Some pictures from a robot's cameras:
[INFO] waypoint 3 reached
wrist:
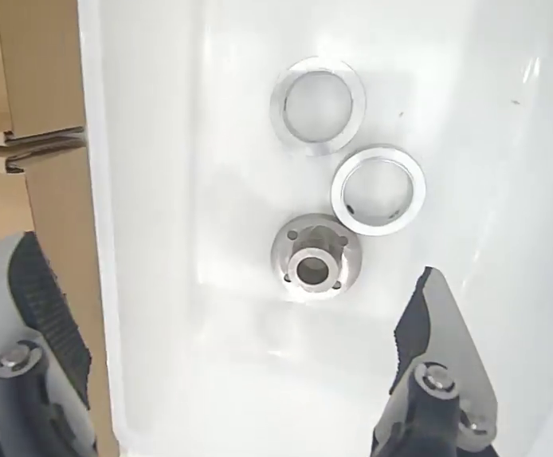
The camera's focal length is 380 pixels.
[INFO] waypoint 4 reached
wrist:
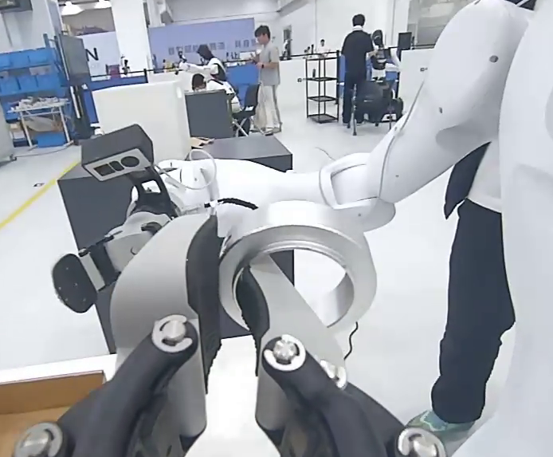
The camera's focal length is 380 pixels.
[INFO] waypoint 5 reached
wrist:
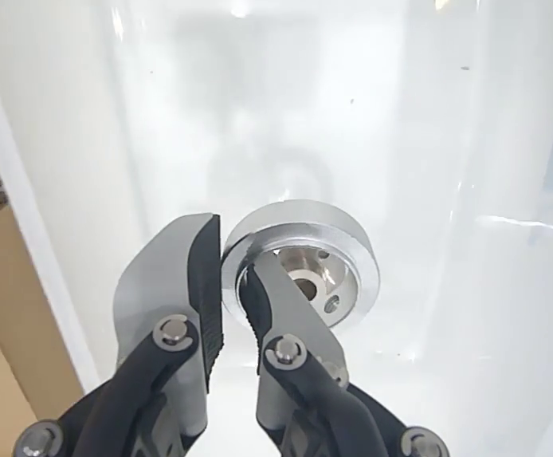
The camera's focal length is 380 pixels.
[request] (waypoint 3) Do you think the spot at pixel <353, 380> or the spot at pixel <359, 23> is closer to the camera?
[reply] the spot at pixel <359, 23>
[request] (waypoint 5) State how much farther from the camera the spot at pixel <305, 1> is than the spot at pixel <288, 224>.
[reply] 5.7 cm
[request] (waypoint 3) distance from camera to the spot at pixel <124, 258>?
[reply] 27.5 cm
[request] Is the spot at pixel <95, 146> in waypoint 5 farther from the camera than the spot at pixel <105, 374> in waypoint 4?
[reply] no
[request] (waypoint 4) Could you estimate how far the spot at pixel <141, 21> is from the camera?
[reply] 638.4 cm
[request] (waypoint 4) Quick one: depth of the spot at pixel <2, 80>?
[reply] 499.7 cm
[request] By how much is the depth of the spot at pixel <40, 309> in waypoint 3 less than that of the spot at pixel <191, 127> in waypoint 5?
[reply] 11.2 cm
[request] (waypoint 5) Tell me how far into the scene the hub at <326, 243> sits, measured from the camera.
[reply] 12.5 cm
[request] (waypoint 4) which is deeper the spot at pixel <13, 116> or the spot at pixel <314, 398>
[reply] the spot at pixel <13, 116>
